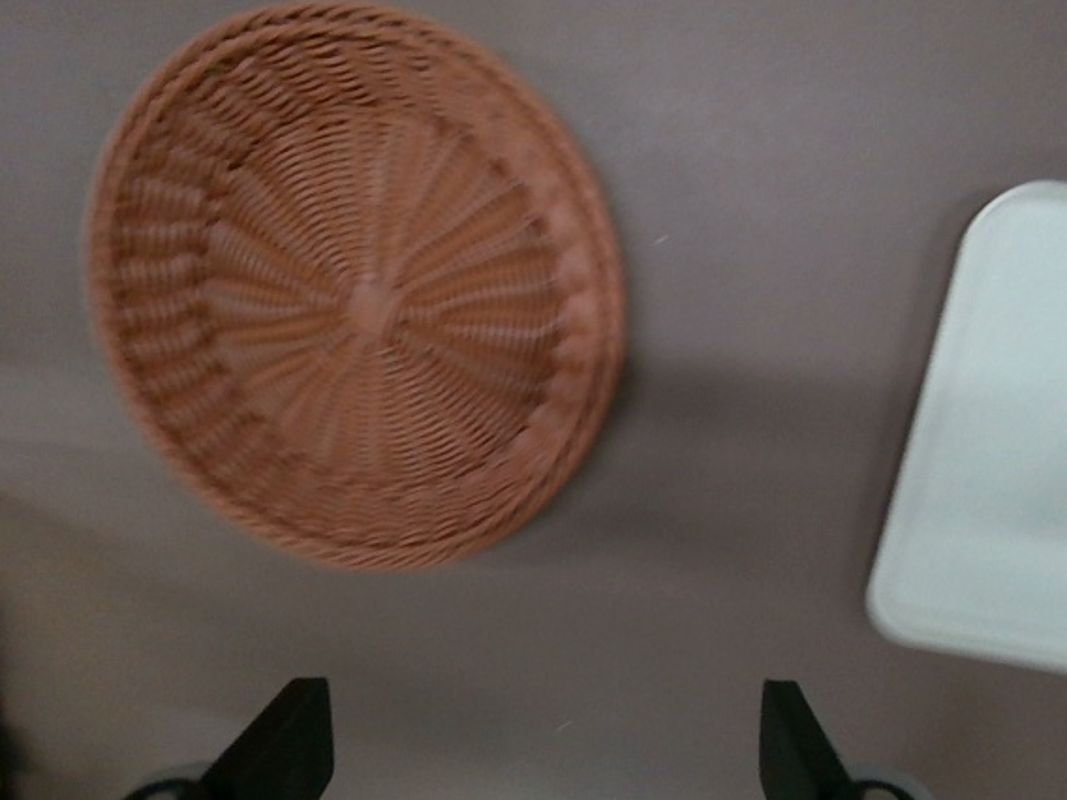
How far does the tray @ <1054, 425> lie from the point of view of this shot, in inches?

15.9 inches.

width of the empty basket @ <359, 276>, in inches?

11.4 inches.

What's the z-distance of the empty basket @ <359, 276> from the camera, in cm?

41.9 centimetres.

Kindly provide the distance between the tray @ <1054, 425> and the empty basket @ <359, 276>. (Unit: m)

0.402 metres.

